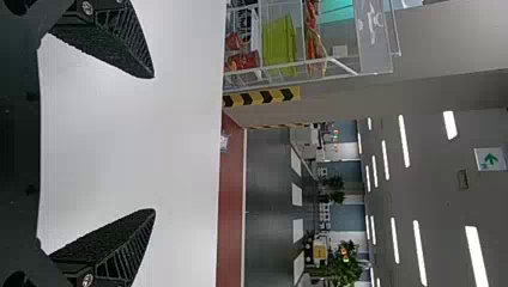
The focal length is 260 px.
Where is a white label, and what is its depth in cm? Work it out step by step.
Position in the image: (491, 160)
Endpoints: (490, 147), (490, 170)
Span in pixels = 170 - 147 = 23 px
Physical span ~ 22.7 cm
Distance = focal length * physical span / span in pixels = 260 * 22.7 / 23 = 256.6 cm
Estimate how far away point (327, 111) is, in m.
2.641
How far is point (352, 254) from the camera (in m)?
9.079
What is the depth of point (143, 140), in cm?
33.7
